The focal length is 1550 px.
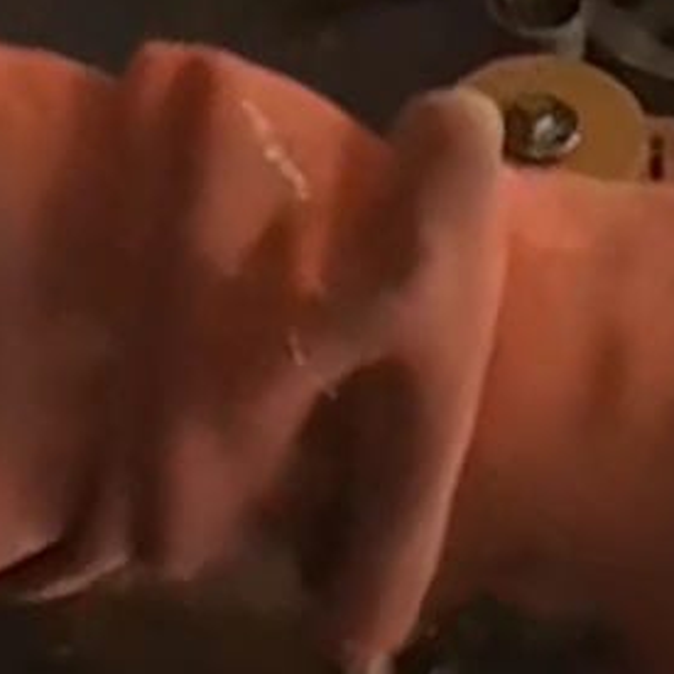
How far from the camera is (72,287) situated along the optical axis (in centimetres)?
21.5

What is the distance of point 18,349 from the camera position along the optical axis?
0.217 m

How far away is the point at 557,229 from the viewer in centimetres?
22.3

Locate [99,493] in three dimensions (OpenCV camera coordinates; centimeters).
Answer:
(-3.5, 2.3, 22.7)

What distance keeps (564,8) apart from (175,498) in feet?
1.479

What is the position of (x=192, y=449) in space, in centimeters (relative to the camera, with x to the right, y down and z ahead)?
(-2.0, 1.5, 21.2)

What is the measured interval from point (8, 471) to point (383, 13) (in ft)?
1.634

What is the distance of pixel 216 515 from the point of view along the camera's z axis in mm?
222

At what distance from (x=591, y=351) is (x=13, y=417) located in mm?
81

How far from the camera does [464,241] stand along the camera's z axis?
20.4cm

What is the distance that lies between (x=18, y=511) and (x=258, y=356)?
0.053 metres

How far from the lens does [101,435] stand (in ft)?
0.720

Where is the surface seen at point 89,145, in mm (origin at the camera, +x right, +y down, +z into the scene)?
(-34, -26, 218)

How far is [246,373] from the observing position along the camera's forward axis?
0.204 meters

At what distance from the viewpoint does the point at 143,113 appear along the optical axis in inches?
8.63

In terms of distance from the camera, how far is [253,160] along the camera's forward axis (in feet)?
0.702
